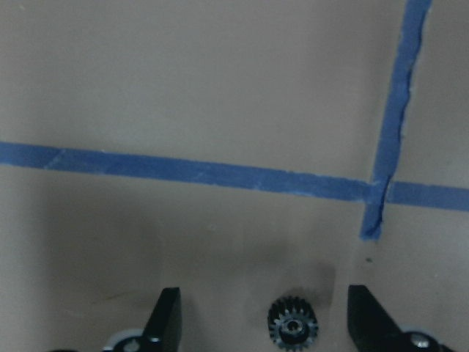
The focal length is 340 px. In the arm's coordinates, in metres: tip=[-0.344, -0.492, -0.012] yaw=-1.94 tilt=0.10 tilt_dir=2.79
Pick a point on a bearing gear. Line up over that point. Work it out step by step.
Bearing gear: pixel (292, 322)
Where the gripper would land: (262, 298)
Gap right in the image ≈ 0.013 m
Gap up in the image ≈ -0.007 m
Image right, in the arm's axes = (cos(yaw), sin(yaw)) = (cos(-1.94), sin(-1.94)) = (-0.361, -0.933)
Image up, in the arm's axes = (-sin(yaw), cos(yaw)) = (0.933, -0.361)
Move = gap right * image right + gap up * image up = 0.013 * (-0.361, -0.933) + (-0.007) * (0.933, -0.361) = (-0.011, -0.010) m
Goal = tip + move = (-0.344, -0.492) + (-0.011, -0.010) = (-0.355, -0.502) m
Distance to move = sqrt((-0.011)^2 + (-0.010)^2) = 0.015 m
Lined up before the move (within 0.02 m)? 0.015 < 0.02, so yes
